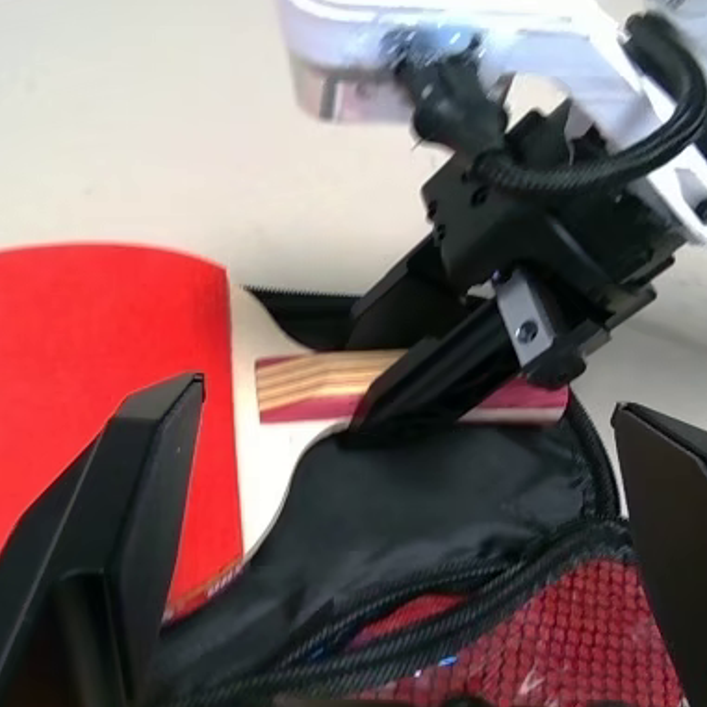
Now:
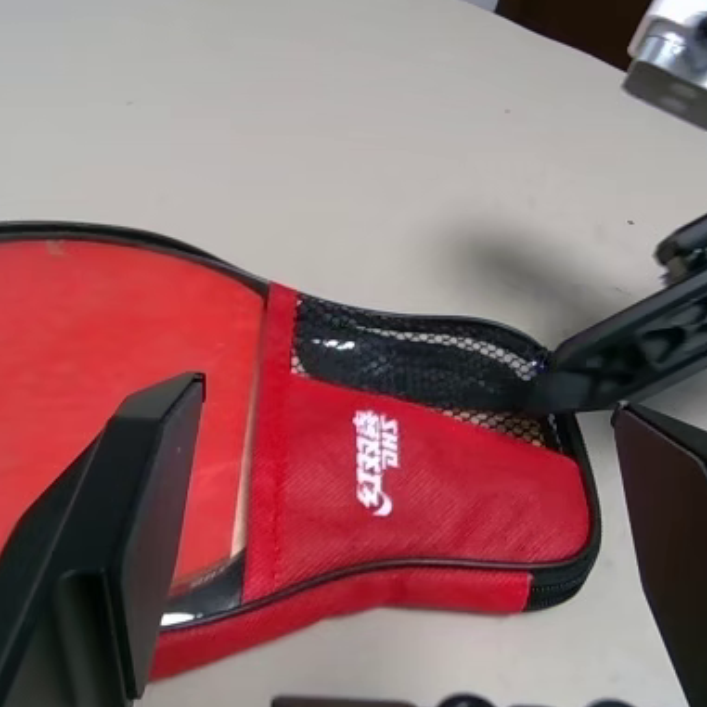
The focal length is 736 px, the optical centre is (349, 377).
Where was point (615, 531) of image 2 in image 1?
hidden
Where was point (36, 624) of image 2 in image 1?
on the gripper
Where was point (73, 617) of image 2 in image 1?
on the gripper
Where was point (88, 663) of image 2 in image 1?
on the gripper
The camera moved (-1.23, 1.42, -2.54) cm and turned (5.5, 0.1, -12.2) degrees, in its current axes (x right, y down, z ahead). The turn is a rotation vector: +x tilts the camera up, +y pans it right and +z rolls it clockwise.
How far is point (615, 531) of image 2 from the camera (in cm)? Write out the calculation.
Same point in image 1: hidden, so can't triangulate
Depth by eye ≈ 26.9 cm
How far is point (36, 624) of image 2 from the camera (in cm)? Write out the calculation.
Same point in image 1: it moves with the camera, so can't triangulate
Depth by eye ≈ 7.1 cm
